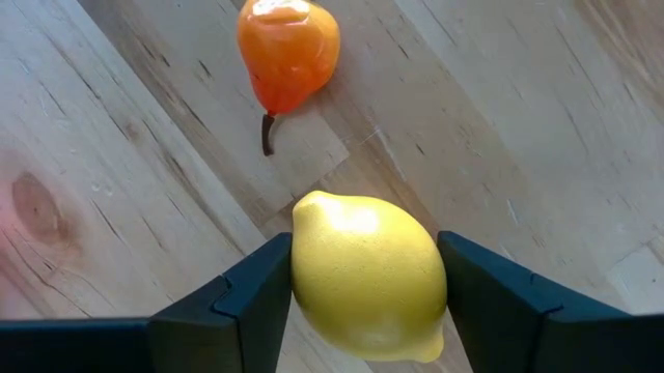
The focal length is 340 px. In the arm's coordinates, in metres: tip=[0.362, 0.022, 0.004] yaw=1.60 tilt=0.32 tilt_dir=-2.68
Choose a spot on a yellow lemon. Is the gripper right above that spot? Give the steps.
Yellow lemon: pixel (369, 275)
Going straight down, the gripper lands at: (371, 243)
Offset right in the picture ~ 0.000 m
Offset up in the picture ~ -0.001 m
Picture right, in the arm's axes = (cos(yaw), sin(yaw)) = (cos(1.60), sin(1.60)) = (-0.029, 1.000)
Picture up, in the arm's axes = (-sin(yaw), cos(yaw)) = (-1.000, -0.029)
Move = offset right * picture right + offset up * picture up = 0.000 * (-0.029, 1.000) + (-0.001) * (-1.000, -0.029) = (0.001, 0.000) m
New position = tip + move = (0.362, 0.022) + (0.001, 0.000) = (0.363, 0.022) m
Distance to move = sqrt(0.001**2 + 0.000**2) = 0.001 m
Lined up (within 0.02 m)? 0.001 < 0.02, so yes
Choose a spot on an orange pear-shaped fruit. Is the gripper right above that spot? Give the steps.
Orange pear-shaped fruit: pixel (287, 47)
Going straight down, the gripper lands at: (371, 243)
Offset right in the picture ~ -0.024 m
Offset up in the picture ~ 0.060 m
Picture right, in the arm's axes = (cos(yaw), sin(yaw)) = (cos(1.60), sin(1.60)) = (-0.029, 1.000)
Picture up, in the arm's axes = (-sin(yaw), cos(yaw)) = (-1.000, -0.029)
Move = offset right * picture right + offset up * picture up = -0.024 * (-0.029, 1.000) + 0.060 * (-1.000, -0.029) = (-0.059, -0.026) m
New position = tip + move = (0.362, 0.022) + (-0.059, -0.026) = (0.303, -0.004) m
Distance to move = sqrt((-0.059)**2 + (-0.026)**2) = 0.064 m
Lined up (within 0.02 m)? 0.064 >= 0.02, so no
